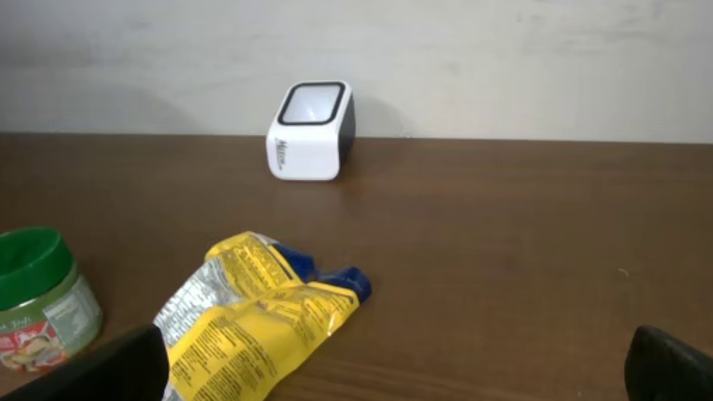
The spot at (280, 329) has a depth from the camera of 0.318 metres.
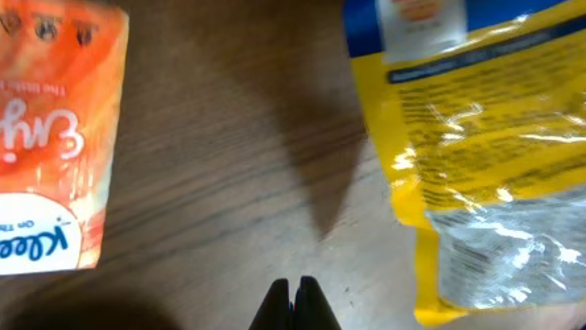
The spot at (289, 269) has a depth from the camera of 0.210 metres.
